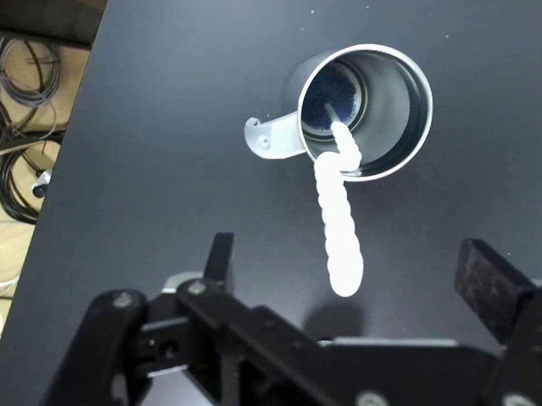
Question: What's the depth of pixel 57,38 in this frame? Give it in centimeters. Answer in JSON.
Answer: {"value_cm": 96.8}

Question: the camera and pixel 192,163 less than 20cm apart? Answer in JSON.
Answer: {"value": false}

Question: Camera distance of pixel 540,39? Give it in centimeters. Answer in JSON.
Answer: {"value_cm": 46.0}

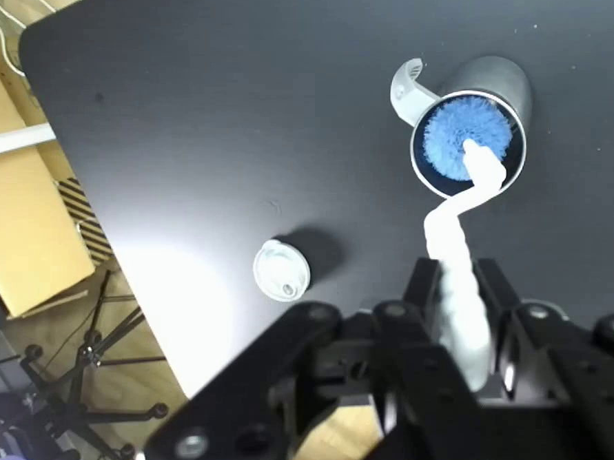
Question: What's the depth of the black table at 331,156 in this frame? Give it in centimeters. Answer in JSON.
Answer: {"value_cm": 66.0}

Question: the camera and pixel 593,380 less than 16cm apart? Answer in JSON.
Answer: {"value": true}

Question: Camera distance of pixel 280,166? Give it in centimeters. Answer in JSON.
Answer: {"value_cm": 69.4}

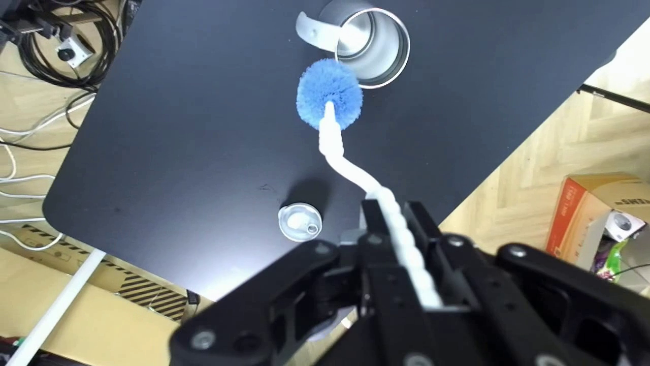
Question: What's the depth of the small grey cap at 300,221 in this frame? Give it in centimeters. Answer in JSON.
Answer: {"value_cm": 76.7}

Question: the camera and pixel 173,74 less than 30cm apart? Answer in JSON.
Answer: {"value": false}

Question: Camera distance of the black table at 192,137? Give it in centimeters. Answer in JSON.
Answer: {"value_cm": 68.2}

